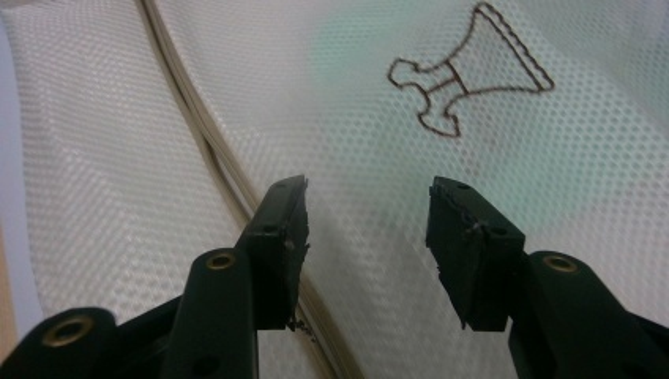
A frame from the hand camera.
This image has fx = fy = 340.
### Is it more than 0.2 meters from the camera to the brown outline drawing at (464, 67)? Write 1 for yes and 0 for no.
0

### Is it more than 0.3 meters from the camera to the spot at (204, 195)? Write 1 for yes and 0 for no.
0

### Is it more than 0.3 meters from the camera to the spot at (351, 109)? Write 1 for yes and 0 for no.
0

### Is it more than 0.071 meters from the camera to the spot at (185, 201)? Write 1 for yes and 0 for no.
1

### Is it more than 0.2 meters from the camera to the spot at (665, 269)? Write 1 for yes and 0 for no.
0

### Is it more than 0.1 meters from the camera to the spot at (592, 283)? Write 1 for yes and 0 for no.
0

